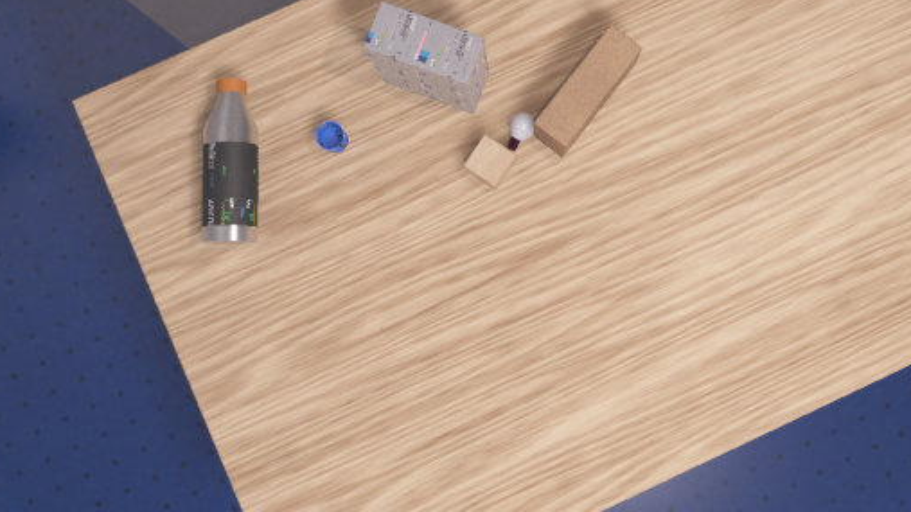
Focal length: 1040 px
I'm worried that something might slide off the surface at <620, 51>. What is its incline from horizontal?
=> 0°
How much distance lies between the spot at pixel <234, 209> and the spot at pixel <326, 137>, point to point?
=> 5 inches
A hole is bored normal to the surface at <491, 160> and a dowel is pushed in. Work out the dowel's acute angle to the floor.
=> 90°
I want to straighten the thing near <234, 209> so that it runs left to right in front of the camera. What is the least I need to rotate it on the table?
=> 89°
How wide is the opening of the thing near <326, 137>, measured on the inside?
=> 1 inch
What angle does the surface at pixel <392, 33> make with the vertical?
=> 90°
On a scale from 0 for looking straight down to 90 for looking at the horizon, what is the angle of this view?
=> 5°
